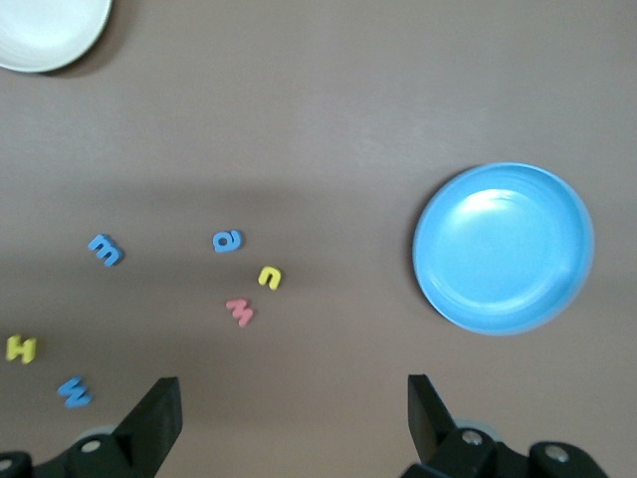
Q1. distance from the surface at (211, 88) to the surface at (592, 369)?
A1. 57.4 cm.

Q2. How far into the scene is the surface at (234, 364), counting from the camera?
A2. 49.2 cm.

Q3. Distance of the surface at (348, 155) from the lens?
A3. 44.3 cm.

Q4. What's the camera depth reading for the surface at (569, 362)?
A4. 47.6 cm.

